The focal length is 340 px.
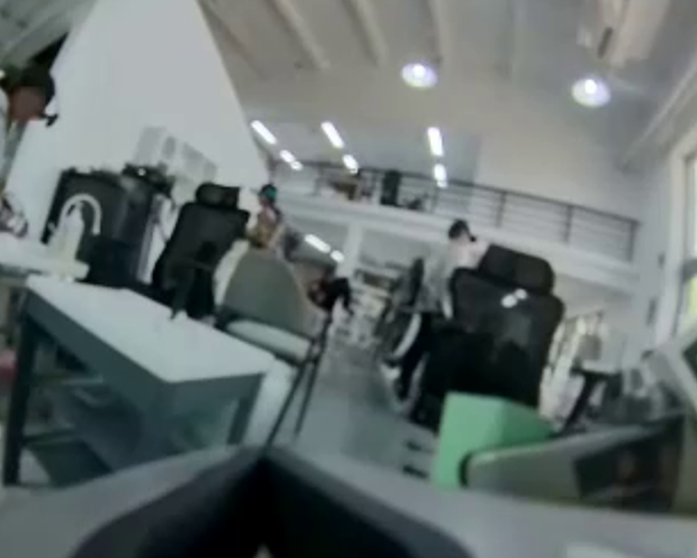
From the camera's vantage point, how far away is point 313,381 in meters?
1.580

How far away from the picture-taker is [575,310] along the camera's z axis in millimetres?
5943

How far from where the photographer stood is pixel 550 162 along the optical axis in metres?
6.437

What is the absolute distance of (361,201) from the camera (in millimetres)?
7150

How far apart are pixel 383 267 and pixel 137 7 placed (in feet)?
19.356

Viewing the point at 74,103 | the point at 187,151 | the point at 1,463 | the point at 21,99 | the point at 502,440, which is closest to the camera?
the point at 502,440

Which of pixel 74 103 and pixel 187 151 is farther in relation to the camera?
pixel 187 151

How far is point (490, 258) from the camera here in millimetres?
1502

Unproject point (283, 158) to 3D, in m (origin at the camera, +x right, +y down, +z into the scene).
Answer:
(-1.377, -2.721, 7.344)

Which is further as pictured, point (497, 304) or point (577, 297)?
point (577, 297)

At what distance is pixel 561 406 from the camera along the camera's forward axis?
5585 millimetres

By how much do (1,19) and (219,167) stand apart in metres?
3.107

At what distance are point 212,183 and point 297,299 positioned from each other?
1.033m

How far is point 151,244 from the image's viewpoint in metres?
1.898

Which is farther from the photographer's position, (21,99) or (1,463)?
(21,99)

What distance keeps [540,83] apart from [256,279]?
25.501 ft

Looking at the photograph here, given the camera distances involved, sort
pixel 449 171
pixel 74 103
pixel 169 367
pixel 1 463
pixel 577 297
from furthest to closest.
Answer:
pixel 449 171, pixel 577 297, pixel 74 103, pixel 1 463, pixel 169 367

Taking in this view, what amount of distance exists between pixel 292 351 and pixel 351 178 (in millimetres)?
6270

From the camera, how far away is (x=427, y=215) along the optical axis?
6654 mm

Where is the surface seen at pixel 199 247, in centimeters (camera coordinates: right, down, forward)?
(-79.2, -17.5, 171.2)

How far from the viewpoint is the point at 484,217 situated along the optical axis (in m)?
6.640

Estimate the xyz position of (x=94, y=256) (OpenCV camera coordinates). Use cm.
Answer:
(-136.5, -12.7, 152.8)

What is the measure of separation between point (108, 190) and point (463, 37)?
7196mm
